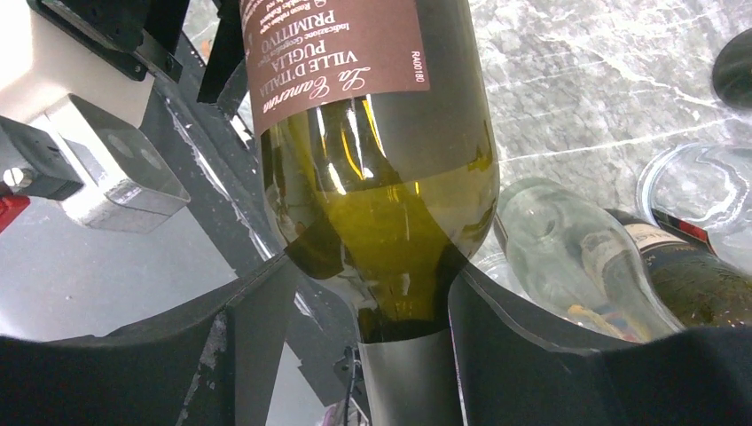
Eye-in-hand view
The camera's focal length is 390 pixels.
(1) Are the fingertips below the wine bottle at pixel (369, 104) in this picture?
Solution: Yes.
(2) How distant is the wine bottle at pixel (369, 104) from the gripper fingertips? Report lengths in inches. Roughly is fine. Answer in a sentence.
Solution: The straight-line distance between the gripper tips and the wine bottle at pixel (369, 104) is 3 inches.
